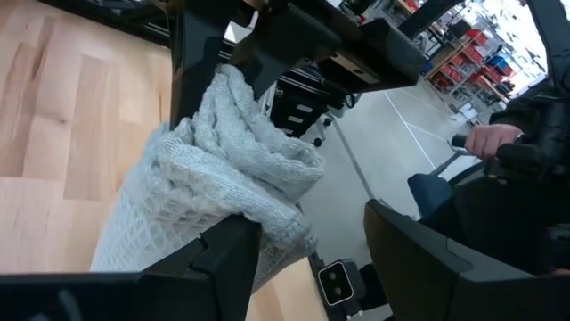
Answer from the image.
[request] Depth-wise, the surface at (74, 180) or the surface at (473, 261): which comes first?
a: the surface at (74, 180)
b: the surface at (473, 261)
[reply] b
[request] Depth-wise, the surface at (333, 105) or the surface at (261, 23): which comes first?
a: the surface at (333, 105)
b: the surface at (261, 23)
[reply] b
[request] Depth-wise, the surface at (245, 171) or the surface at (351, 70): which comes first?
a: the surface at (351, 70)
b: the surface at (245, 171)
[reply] b
